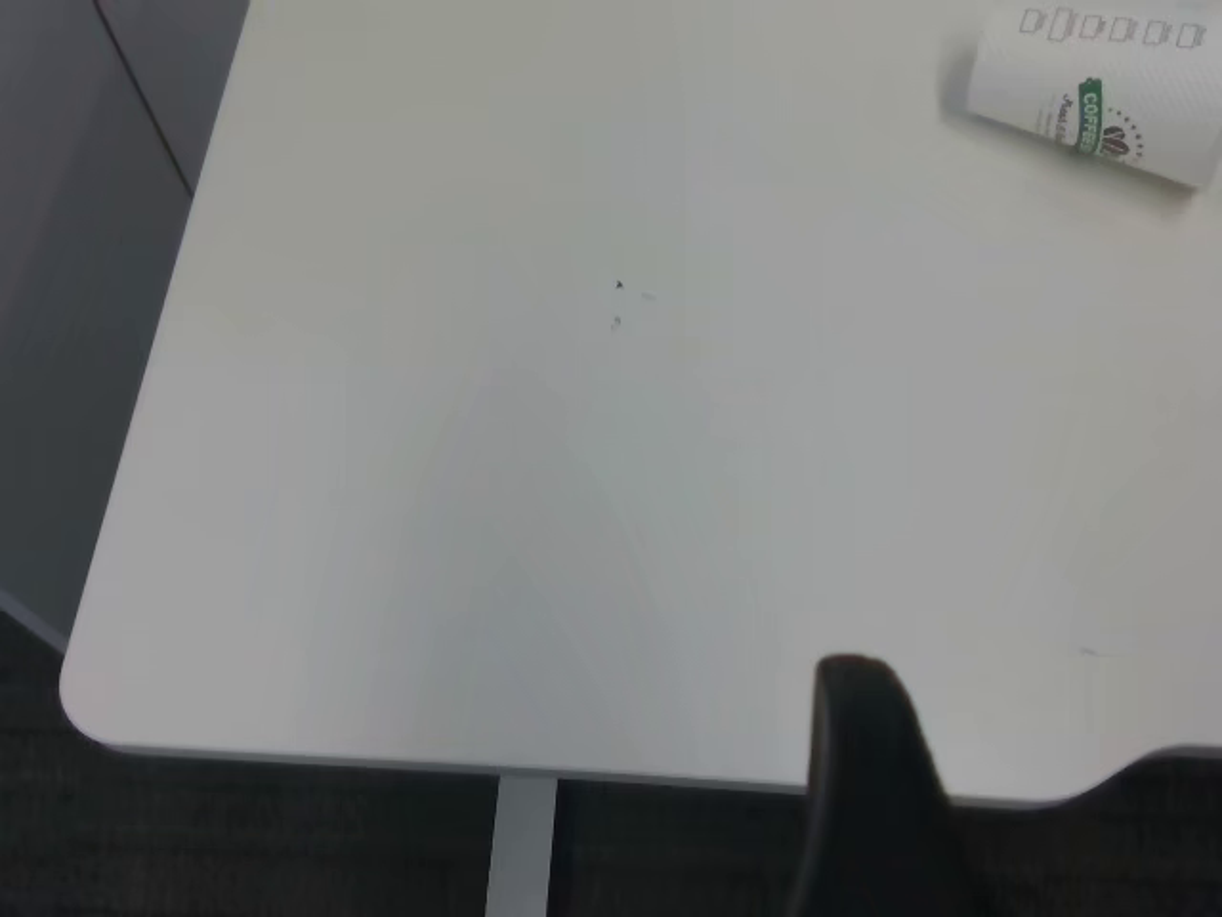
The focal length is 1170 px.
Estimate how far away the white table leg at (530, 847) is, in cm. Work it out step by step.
Physical span ≈ 5.7 cm
Edges: (494, 844), (551, 850)
Span in pixels = sqrt((551 - 494)^2 + (850 - 844)^2) = 57 px
Distance from the camera = focal length * physical span / span in pixels = 1170 * 5.7 / 57 = 117.0 cm
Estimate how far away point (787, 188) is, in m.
0.588
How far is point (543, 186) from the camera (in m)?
0.591
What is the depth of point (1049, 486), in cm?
51.2
